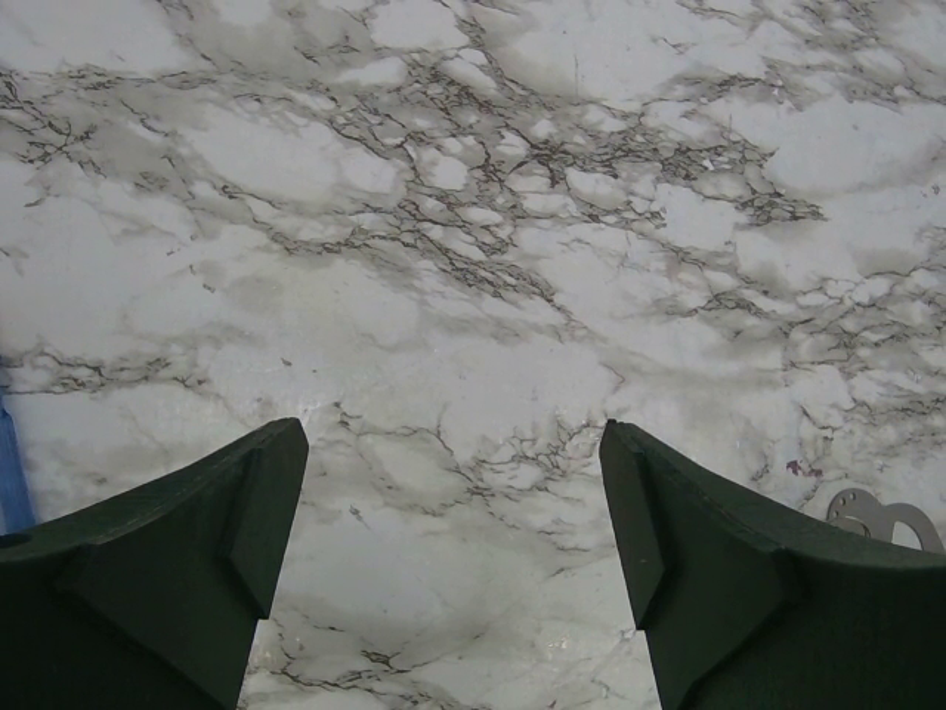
* **the blue strip at (15, 494) L/R of the jaws:** Left
* **gripper advance needed to reach the blue strip at (15, 494):** 1.4 inches
